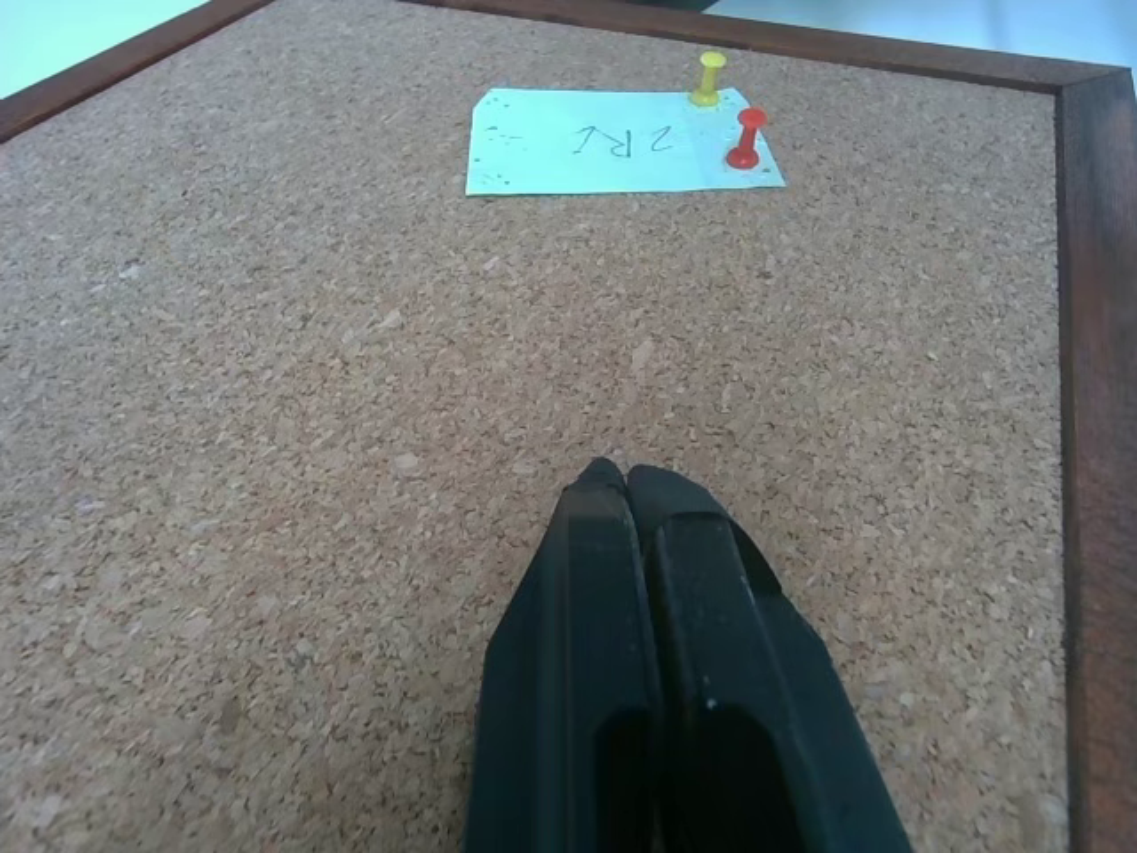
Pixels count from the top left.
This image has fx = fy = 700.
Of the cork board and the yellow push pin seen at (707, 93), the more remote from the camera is the yellow push pin.
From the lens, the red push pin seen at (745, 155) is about 17.1cm away.
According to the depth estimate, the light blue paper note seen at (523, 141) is 18.0cm from the camera.
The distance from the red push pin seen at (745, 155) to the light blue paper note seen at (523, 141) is 5.6cm.
